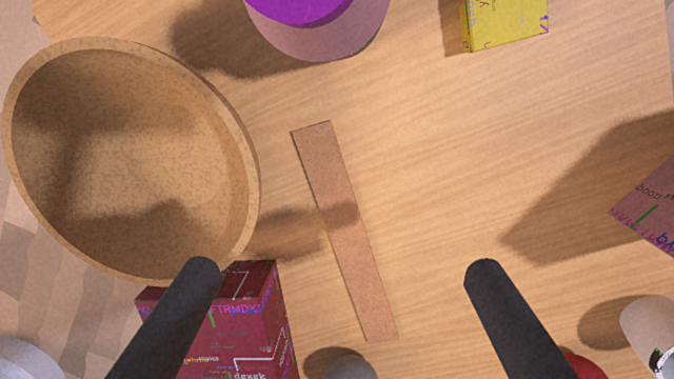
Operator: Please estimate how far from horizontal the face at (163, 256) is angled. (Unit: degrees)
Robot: 60°
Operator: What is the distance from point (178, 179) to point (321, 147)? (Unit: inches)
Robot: 3.6 in
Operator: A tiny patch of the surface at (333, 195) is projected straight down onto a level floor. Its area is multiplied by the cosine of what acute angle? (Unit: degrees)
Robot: 0°
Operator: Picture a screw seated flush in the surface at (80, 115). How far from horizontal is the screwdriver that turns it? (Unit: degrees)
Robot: 43°
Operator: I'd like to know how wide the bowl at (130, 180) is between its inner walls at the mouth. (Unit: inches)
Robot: 4.7 in
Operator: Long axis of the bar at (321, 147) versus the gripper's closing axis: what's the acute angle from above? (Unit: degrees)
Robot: 73°
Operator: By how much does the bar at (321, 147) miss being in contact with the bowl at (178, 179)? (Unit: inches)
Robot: 1.0 in
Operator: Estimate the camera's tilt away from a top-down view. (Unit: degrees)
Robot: 23°
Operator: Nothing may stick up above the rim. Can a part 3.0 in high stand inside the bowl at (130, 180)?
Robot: No
